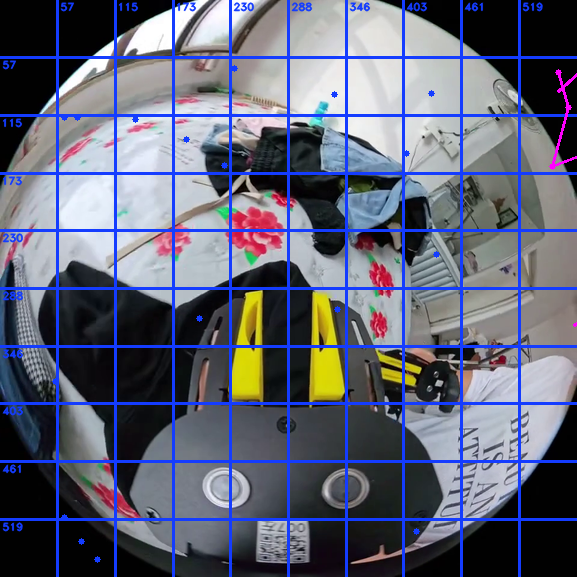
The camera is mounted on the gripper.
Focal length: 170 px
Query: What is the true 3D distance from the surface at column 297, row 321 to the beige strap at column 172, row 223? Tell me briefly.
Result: Roughly 43.1 centimetres in a straight line.
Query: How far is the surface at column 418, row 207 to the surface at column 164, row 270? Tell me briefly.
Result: That's roughly 118.3 centimetres.
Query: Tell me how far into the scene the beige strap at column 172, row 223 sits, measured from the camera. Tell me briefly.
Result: 37.7 centimetres, roughly.
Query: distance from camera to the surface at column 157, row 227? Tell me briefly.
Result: The depth is 35.5 centimetres.
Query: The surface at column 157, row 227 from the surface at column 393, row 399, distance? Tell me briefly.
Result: Roughly 92.6 centimetres in a straight line.
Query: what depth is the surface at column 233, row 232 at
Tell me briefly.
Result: Roughly 45.6 centimetres from the viewpoint.
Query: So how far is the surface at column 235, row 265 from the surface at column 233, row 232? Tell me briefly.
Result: Straight line: 10.8 centimetres.
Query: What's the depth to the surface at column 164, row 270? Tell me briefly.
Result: Somewhere near 33.6 centimetres.
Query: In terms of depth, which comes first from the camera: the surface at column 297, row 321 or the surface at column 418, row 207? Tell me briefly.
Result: That's the surface at column 297, row 321.
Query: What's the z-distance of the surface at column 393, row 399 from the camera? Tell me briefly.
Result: About 46.5 centimetres from the camera.
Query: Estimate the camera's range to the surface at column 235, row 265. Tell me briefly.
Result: Maybe 42.8 centimetres.
